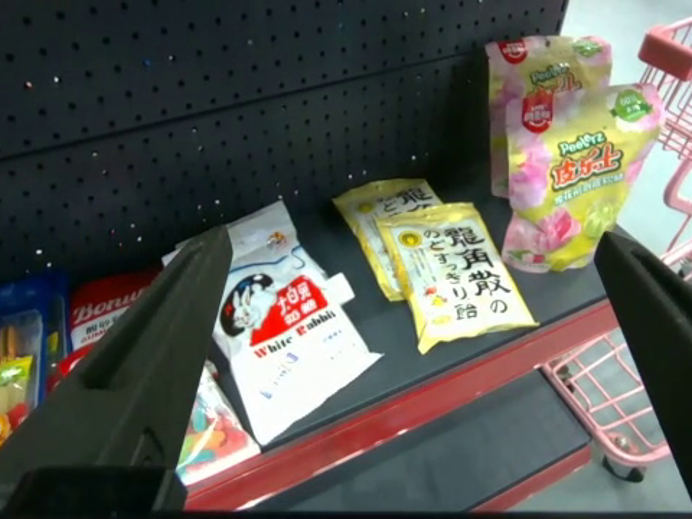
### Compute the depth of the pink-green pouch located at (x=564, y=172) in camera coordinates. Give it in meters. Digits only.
0.478

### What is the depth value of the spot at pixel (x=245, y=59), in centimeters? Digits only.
48.7

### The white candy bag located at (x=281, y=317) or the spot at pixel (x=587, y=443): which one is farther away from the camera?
spot at pixel (x=587, y=443)

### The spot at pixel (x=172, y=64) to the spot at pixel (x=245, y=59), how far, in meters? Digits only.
0.070

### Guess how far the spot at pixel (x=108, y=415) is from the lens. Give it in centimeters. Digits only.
7.7

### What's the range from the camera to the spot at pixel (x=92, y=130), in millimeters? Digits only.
475

